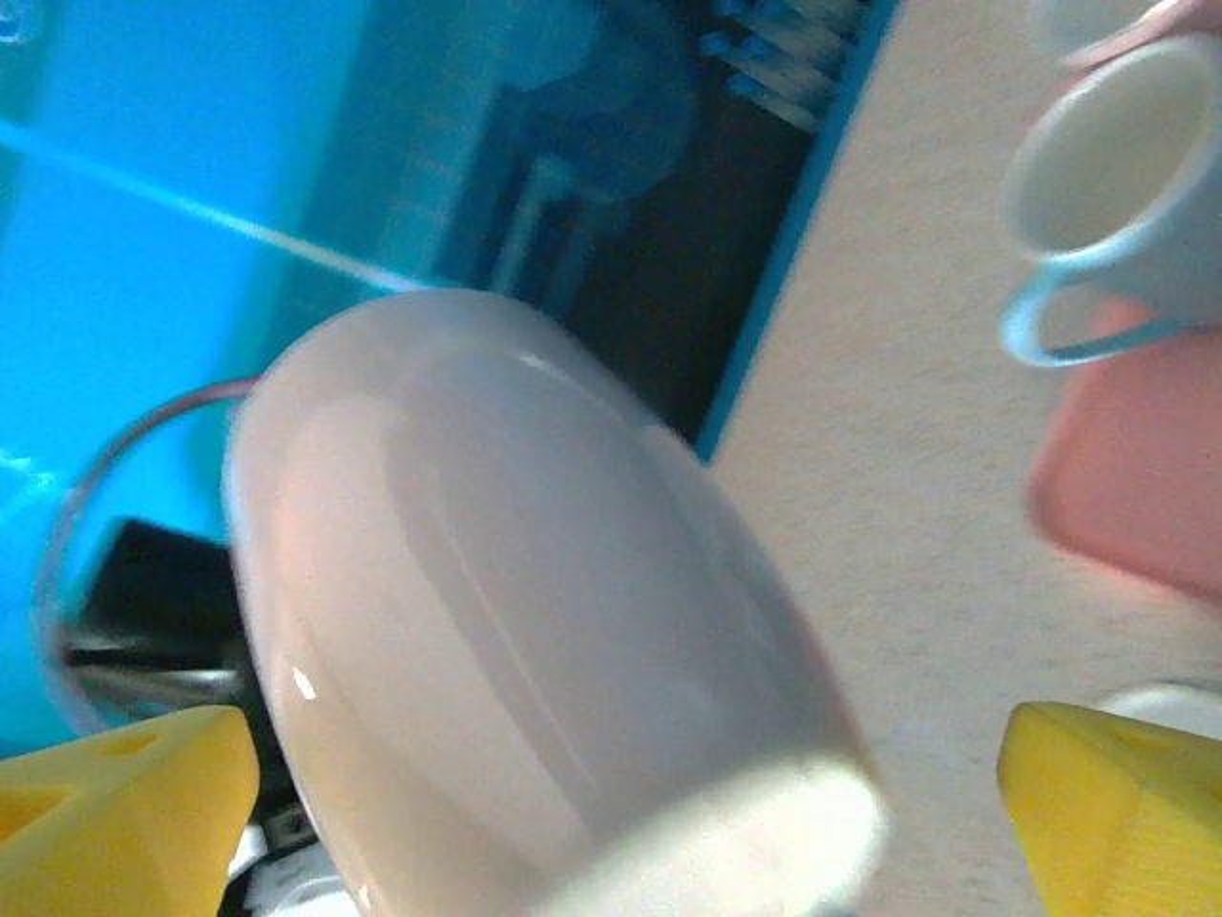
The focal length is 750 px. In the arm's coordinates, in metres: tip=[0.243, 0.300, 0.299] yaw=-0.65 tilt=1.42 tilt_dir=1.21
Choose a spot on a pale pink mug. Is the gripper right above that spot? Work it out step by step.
Pale pink mug: pixel (1083, 33)
Going straight down, the gripper lands at: (624, 743)
Offset right in the image: about 0.090 m
Offset up in the image: about 0.296 m
Image right, in the arm's axes = (cos(yaw), sin(yaw)) = (cos(-0.65), sin(-0.65)) = (0.796, -0.605)
Image up, in the arm's axes = (-sin(yaw), cos(yaw)) = (0.605, 0.796)
Move = offset right * image right + offset up * image up = 0.090 * (0.796, -0.605) + 0.296 * (0.605, 0.796) = (0.251, 0.181) m
Goal = tip + move = (0.243, 0.300) + (0.251, 0.181) = (0.494, 0.481) m
Distance to move = sqrt(0.251^2 + 0.181^2) = 0.309 m
Lined up (within 0.02 m)? 0.309 >= 0.02, so no
